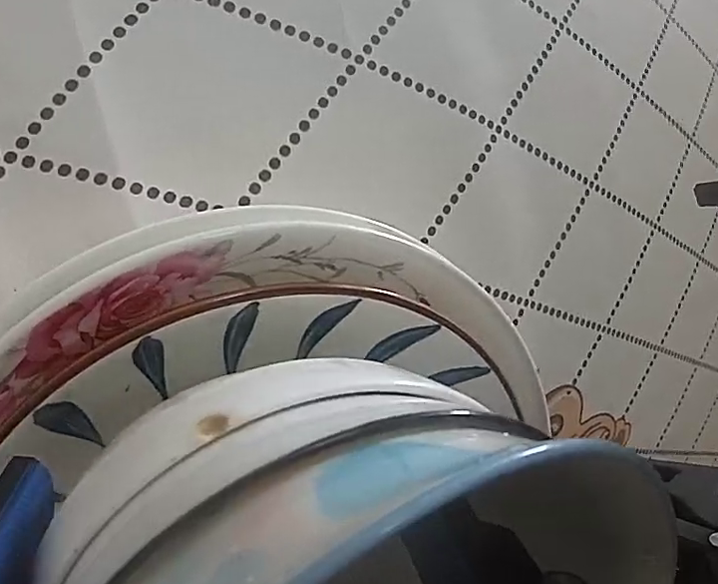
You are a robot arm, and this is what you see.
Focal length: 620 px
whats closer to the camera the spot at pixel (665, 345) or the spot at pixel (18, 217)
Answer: the spot at pixel (18, 217)
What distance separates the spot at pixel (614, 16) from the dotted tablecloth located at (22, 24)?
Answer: around 0.249 m
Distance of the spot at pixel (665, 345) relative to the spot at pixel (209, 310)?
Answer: around 0.281 m
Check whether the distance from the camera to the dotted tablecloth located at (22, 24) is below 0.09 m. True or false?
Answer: false
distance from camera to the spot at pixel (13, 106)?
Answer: around 0.130 m
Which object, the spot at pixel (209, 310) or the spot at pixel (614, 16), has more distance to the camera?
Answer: the spot at pixel (614, 16)
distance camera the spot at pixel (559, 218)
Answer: around 0.243 m
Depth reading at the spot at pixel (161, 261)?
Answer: around 0.116 m
